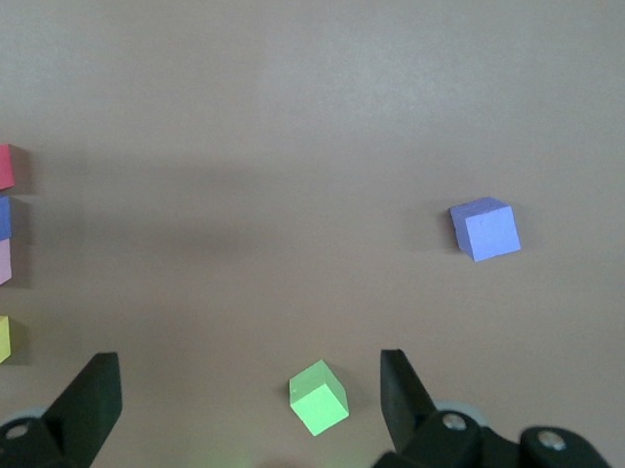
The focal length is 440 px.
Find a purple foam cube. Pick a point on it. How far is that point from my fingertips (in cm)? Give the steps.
Where the fingertips would meet: at (251, 356), depth ≈ 16.4 cm
Purple foam cube: at (485, 227), depth ≈ 54.7 cm
Ahead = object depth - fingertip depth = 54.7 - 16.4 = 38.3 cm
Right of the fingertips ≈ 26.5 cm
Down from the fingertips ≈ -2.0 cm
Straight-line distance = √(ahead² + right² + down²) = √(38.3² + 26.5² + (-2.0)²) = 46.6 cm
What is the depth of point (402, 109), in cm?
58.2
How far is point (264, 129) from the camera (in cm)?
59.5
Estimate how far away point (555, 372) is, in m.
0.64
